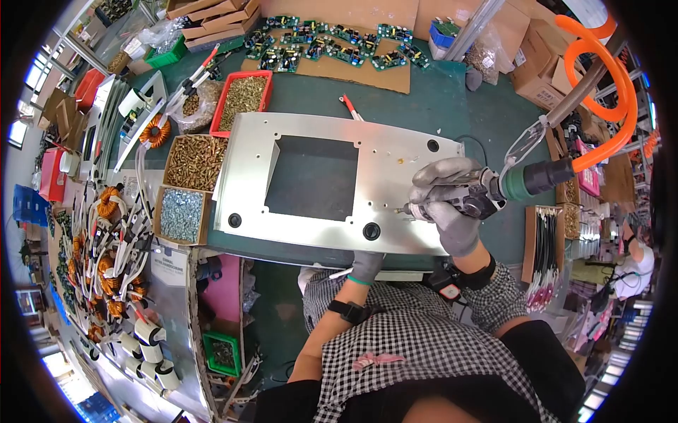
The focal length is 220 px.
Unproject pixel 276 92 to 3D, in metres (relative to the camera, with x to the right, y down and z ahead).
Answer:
(-0.166, -0.309, 0.536)

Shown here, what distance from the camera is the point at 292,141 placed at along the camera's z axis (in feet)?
1.68

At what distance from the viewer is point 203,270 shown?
69.9cm

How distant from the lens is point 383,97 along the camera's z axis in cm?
54.8

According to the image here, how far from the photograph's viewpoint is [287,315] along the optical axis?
1276 mm

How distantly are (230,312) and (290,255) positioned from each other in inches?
26.24

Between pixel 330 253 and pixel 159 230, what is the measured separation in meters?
0.49

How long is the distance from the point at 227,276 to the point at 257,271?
0.962 ft

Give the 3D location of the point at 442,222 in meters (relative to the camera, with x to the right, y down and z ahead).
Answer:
(0.101, 0.018, 0.189)

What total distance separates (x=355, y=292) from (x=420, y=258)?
24.2 cm

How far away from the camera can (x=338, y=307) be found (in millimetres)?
354

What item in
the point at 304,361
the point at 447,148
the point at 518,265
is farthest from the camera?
the point at 518,265

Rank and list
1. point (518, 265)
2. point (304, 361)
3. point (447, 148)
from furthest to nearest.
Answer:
point (518, 265) → point (447, 148) → point (304, 361)

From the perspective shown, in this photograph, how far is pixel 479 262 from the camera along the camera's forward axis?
0.24 metres

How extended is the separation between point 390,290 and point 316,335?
0.691 ft

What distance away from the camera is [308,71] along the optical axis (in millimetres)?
543

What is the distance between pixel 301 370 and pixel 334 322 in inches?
4.25

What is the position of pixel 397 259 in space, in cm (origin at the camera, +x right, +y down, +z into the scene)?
(14.6, 13.5, 48.9)

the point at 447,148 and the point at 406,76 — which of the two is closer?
the point at 447,148

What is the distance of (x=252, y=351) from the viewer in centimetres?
102.6

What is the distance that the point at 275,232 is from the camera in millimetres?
356
